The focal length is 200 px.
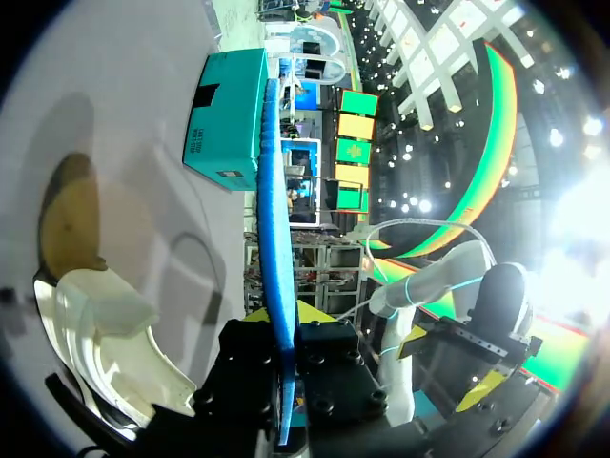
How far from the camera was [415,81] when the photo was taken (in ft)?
12.12

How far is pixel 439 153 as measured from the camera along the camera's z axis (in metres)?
3.95

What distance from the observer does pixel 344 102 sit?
19.011 feet

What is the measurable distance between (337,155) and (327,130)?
974 mm

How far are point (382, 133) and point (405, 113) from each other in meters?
1.38

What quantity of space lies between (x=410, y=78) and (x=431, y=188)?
3.20 metres

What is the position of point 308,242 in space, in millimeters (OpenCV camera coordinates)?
(124, 181, 2546)

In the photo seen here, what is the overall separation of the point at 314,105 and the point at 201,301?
7209 mm

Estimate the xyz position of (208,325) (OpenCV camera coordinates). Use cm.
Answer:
(-24.2, 26.1, 45.8)

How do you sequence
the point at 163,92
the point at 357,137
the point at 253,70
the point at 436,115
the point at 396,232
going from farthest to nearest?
1. the point at 357,137
2. the point at 396,232
3. the point at 436,115
4. the point at 253,70
5. the point at 163,92

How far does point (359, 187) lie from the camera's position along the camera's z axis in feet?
8.65

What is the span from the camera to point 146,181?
0.23 meters

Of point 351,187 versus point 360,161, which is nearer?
point 351,187

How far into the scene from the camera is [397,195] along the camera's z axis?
18.798 ft

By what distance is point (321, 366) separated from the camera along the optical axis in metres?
0.06

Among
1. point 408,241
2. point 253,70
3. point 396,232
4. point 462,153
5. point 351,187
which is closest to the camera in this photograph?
point 253,70

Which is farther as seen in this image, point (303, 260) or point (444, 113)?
point (444, 113)

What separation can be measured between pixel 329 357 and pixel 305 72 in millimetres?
6887

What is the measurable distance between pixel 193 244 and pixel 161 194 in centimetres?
16.2

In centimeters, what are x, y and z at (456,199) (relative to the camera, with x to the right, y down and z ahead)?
(363.7, -65.9, 358.2)

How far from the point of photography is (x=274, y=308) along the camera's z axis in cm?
6.0

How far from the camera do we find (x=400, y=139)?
17.674 ft

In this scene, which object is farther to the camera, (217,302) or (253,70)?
(217,302)
